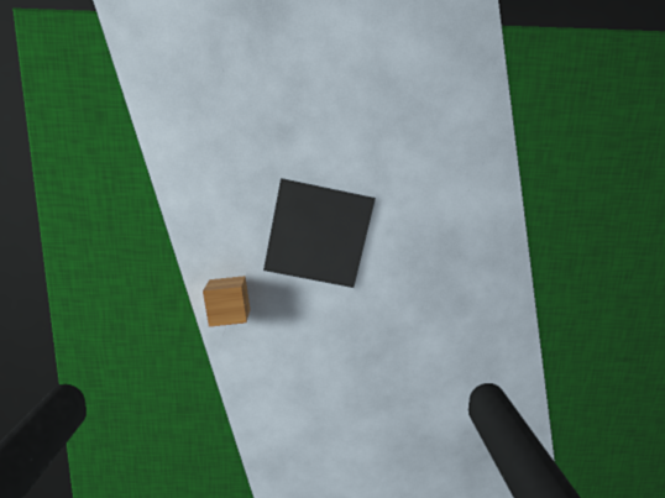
What is the true 3D distance from the cube at (x=226, y=300) to point (x=618, y=272) (mm)? Digits only.

311

In this picture, how far from the camera is point (x=254, y=313) (mm)? Digits only.

398

Point (x=345, y=492) vs the tile at (x=318, y=232): how much deeper into the scene is the first (mm)? Digits only.

60

